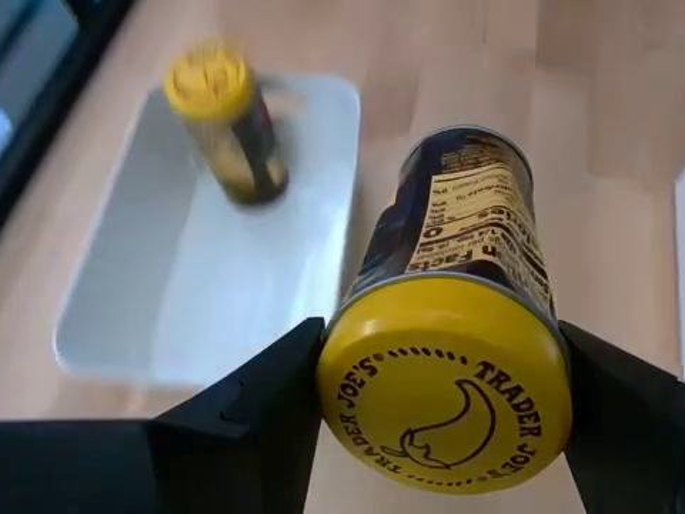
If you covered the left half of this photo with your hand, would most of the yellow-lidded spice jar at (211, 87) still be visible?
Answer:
no
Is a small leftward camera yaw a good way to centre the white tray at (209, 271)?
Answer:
yes
